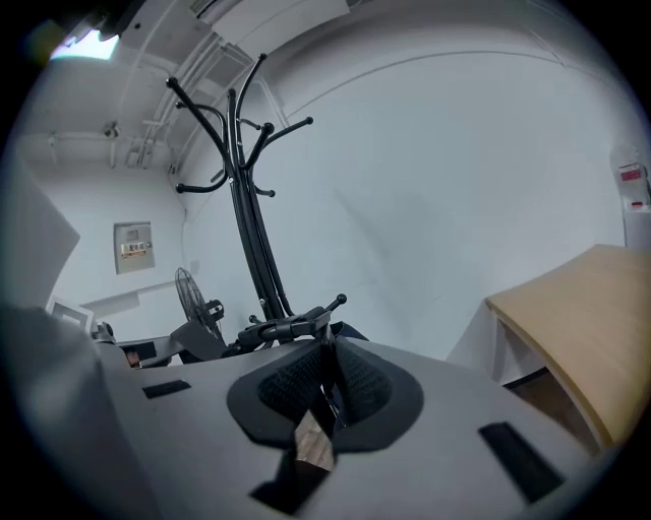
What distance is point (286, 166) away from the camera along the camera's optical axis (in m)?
0.891

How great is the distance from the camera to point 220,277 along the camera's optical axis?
1368 mm

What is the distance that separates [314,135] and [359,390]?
1.125 m

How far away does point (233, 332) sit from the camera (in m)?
1.421

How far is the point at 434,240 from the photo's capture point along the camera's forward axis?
2.067 ft

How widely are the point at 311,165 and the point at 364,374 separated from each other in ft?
3.253

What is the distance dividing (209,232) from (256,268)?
1609 millimetres

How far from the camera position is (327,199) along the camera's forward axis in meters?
0.812

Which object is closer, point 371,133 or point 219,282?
point 371,133

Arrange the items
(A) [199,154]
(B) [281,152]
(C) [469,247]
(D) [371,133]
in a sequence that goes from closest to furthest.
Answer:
(C) [469,247] → (D) [371,133] → (B) [281,152] → (A) [199,154]

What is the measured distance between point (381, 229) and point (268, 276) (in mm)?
603

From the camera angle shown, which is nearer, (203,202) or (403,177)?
(403,177)

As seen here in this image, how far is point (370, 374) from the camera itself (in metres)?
0.067

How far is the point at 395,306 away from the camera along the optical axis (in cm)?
73.2

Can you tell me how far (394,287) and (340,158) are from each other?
74.5 cm

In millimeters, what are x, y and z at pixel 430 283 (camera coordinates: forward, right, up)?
(656, 484, -106)

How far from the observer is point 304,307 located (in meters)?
0.948

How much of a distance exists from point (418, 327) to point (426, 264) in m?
0.327

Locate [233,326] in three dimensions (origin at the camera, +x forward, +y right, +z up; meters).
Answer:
(1.399, -1.004, -0.682)

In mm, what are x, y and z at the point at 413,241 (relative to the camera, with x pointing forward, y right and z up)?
(670, 396, 97)

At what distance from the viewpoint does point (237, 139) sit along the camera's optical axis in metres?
0.279

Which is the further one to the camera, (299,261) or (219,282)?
(219,282)

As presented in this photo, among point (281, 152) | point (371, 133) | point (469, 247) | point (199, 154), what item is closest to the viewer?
point (469, 247)
